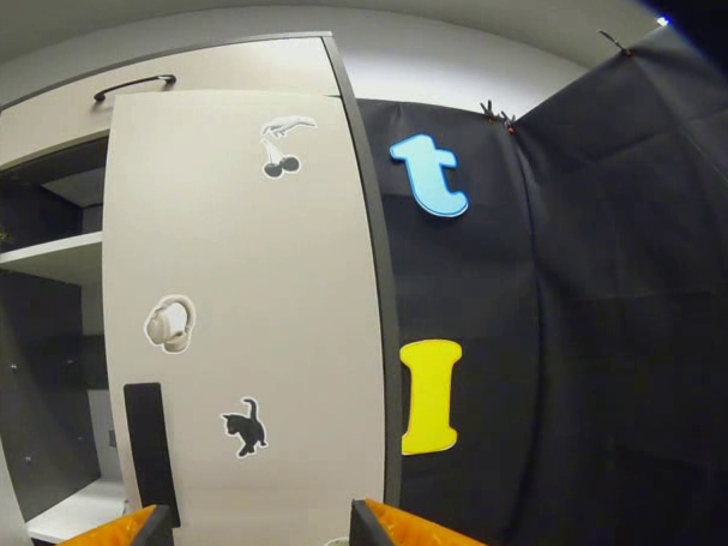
In this picture, how far from the camera is point column 362, row 324? (Unit: mm)
About 373 mm
In this picture, how far from the camera is point column 164, row 115? (Unit: mm)
About 367 mm
In this picture, how far from the camera is point column 5, row 480? (Unit: mm)
About 256 mm
